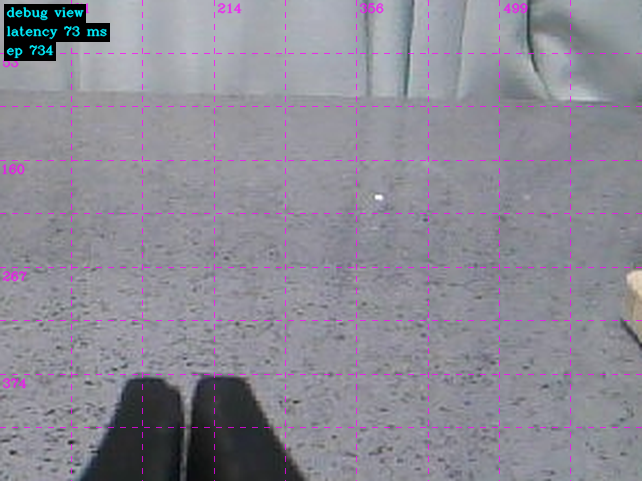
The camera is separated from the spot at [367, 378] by 36.3 cm.
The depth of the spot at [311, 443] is 32.5 cm.
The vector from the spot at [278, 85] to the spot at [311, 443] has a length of 41.9 cm.
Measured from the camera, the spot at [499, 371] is 37.3 cm away.
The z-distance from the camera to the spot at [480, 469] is 32.0 cm.
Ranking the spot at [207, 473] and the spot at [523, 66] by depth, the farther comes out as the spot at [523, 66].
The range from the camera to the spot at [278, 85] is 71.0 cm.
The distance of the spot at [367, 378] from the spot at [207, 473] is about 27.1 cm.
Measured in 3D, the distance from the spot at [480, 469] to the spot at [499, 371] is 5.9 cm.
